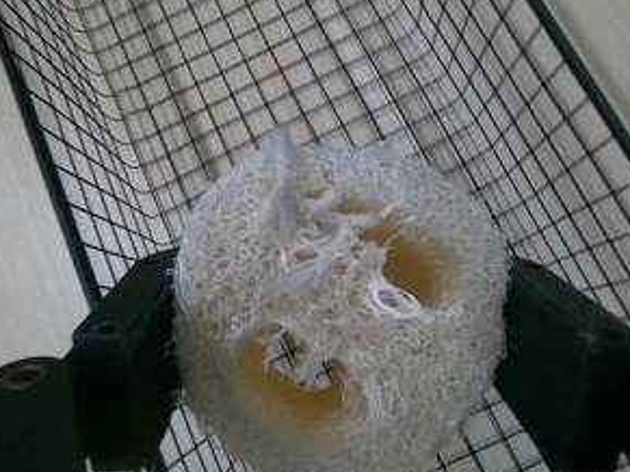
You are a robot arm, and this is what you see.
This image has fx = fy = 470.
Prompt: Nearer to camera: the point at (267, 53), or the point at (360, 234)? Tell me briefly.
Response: The point at (360, 234) is closest.

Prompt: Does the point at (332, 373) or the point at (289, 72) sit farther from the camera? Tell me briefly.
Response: Farther: the point at (289, 72)

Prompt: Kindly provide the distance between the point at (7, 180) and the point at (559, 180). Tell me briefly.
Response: Looks like 251 mm.

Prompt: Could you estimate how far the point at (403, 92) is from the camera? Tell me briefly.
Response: I'd say 215 mm.

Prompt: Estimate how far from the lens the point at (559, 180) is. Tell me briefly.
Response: Approximately 204 mm.

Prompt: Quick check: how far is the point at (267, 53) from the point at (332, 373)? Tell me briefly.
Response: About 182 mm, straight-line.

